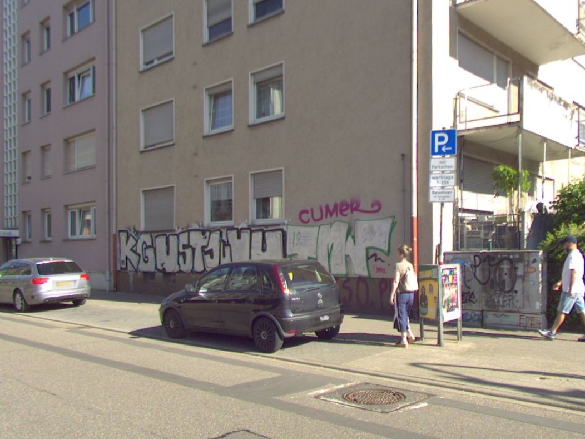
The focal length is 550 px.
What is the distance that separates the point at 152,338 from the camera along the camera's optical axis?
10.7m

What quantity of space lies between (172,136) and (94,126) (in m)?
5.13

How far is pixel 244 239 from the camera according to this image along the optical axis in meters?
15.8

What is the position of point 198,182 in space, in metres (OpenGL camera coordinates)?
(-2.87, 1.11, -17.37)

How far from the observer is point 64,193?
23.9 metres

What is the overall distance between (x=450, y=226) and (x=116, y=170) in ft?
44.3

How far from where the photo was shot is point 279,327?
8421 millimetres

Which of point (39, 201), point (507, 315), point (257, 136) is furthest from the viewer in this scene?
point (39, 201)

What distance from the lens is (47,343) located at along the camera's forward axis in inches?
398

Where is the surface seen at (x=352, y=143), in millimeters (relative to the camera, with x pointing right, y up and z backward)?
(1425, 1728, -13158)

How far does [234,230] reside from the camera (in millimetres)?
16102

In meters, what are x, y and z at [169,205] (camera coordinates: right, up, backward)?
(-4.06, 0.46, -18.69)

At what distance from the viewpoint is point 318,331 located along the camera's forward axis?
349 inches

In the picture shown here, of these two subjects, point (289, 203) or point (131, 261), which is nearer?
point (289, 203)

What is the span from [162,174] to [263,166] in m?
5.00

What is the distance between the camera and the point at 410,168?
11961mm

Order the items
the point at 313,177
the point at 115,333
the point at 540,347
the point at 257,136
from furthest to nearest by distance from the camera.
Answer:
the point at 257,136
the point at 313,177
the point at 115,333
the point at 540,347

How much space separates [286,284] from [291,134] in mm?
6720

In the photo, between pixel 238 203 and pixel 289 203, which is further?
pixel 238 203

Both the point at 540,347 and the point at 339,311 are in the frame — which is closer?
the point at 540,347

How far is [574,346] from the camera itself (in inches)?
322

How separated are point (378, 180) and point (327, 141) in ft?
6.11

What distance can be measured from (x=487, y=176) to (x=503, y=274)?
167 inches
